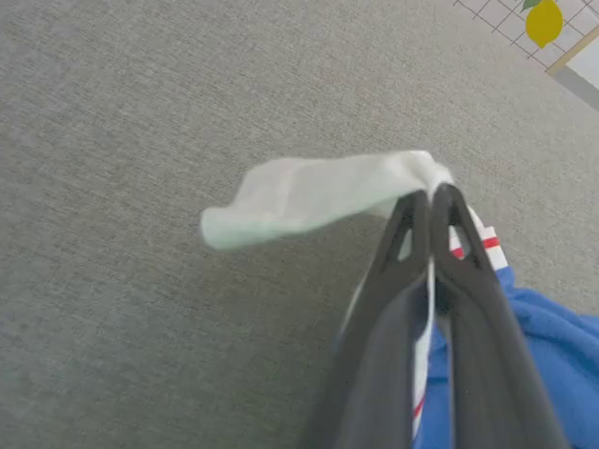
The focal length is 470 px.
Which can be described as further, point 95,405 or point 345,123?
point 345,123

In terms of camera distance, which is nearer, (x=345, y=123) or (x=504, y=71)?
(x=345, y=123)

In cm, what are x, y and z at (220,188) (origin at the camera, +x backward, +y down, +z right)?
(-20.9, -1.6, -3.2)

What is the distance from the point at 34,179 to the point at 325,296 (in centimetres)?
11.4

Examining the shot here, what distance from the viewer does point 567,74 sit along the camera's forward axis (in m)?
1.043

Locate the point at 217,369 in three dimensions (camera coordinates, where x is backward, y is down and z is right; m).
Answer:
(-0.184, 0.051, -0.028)

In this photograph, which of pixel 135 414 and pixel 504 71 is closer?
pixel 135 414

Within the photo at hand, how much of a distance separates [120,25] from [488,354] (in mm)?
222

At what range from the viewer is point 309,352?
196 mm

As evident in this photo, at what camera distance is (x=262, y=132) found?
22.8 cm

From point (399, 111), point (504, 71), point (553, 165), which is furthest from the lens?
point (504, 71)

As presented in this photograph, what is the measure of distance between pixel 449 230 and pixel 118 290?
5.10 inches

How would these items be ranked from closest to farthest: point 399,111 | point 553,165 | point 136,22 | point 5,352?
point 5,352, point 136,22, point 399,111, point 553,165

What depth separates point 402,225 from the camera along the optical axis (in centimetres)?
9.5

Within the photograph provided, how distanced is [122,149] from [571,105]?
0.374 meters

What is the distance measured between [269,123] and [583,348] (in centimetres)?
18.2

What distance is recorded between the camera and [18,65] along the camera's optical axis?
0.659 feet

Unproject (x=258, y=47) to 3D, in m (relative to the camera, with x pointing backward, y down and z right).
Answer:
(-0.249, -0.094, -0.022)

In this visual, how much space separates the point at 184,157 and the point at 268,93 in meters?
0.056

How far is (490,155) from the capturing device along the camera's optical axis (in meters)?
0.285

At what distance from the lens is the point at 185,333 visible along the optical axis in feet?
0.606

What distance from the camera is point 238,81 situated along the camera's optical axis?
23.6 cm

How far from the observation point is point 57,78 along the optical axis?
204 millimetres
